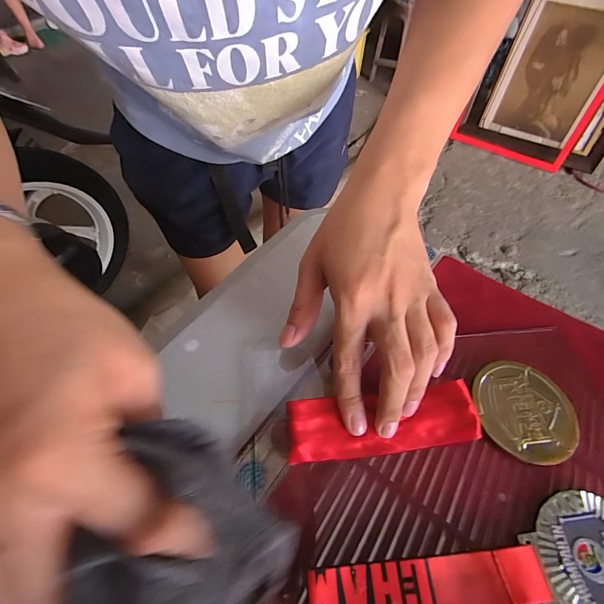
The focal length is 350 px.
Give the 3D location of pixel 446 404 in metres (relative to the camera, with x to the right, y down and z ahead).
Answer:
(0.100, 0.071, 0.233)

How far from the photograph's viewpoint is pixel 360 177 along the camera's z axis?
0.783ft

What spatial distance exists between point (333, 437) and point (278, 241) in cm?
19.4

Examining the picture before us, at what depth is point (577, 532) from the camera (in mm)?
197

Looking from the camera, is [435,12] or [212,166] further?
[212,166]

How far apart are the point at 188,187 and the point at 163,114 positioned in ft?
0.291

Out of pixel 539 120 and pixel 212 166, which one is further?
pixel 539 120

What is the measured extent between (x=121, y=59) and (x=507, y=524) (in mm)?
380

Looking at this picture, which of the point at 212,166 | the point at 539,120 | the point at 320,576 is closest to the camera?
the point at 320,576

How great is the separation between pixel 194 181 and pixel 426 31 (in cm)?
30.9

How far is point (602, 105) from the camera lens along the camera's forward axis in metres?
1.625

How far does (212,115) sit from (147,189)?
0.705 feet

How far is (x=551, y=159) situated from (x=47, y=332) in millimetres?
2159

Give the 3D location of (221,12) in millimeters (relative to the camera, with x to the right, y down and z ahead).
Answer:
(-44, -160, 197)

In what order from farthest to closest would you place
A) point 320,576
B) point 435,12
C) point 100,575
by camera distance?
point 435,12
point 320,576
point 100,575

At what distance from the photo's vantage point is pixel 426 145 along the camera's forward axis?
243 mm

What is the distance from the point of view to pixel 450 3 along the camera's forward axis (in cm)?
24.9

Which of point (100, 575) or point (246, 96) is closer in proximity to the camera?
point (100, 575)

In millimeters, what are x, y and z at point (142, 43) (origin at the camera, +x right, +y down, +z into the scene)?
(-95, -155, 215)

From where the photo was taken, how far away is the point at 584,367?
26.8 cm

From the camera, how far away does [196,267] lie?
0.562 m

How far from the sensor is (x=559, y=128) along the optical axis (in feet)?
5.481

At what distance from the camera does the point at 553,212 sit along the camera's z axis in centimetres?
150.4
